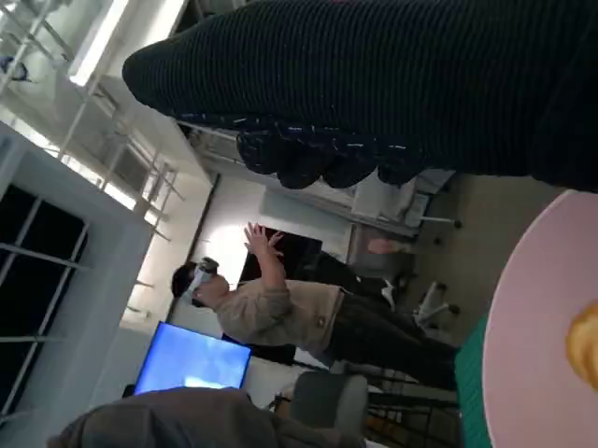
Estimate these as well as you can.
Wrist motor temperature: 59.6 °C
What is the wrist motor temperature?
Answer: The wrist motor temperature is 59.6 °C.
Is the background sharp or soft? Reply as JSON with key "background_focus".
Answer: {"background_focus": "soft"}
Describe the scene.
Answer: The view is tilted sideways in an indoor room with office chairs, a lit screen and bright ceiling lights. A person wearing a headset and a brownish top stands with a hand raised. Dark, fabric-like shapes cross the top and bottom edges, and part of a pink, plate-like item shows at the right.
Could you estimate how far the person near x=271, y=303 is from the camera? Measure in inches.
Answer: about 54 inches
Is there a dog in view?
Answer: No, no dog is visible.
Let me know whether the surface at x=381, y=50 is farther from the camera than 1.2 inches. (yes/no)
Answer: yes
